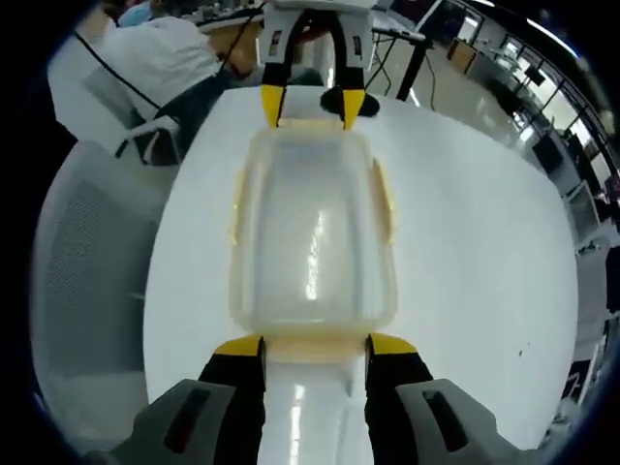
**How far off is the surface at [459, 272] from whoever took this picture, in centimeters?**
21.8 centimeters

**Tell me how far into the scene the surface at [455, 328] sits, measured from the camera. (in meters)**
0.195 meters

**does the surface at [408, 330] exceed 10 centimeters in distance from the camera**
yes

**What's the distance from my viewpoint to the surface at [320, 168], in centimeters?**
22.1 centimeters

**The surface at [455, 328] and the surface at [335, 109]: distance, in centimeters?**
37.0 centimeters

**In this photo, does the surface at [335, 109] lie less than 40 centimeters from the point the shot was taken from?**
yes

